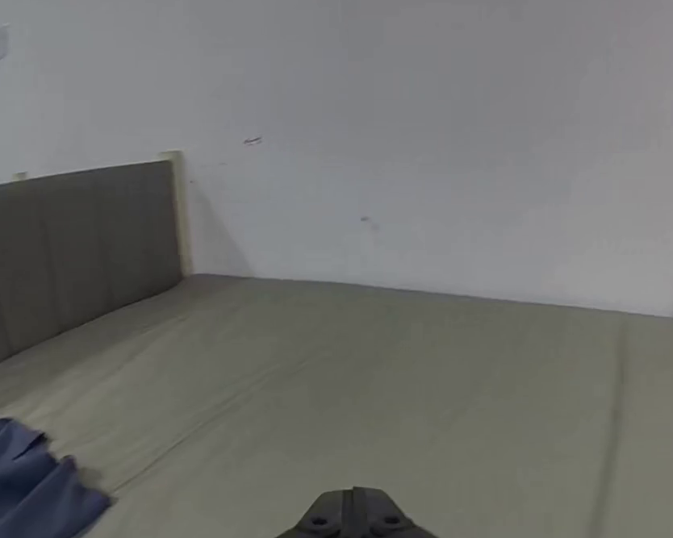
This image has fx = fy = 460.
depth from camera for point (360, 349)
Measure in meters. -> 0.814 m.
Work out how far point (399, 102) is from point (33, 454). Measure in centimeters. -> 102.5 cm.
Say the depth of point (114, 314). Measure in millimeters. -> 1033 mm.
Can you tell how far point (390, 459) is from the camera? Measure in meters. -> 0.507 m.
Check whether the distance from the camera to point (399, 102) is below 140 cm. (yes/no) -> Yes.
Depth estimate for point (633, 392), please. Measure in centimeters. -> 60.8 cm.
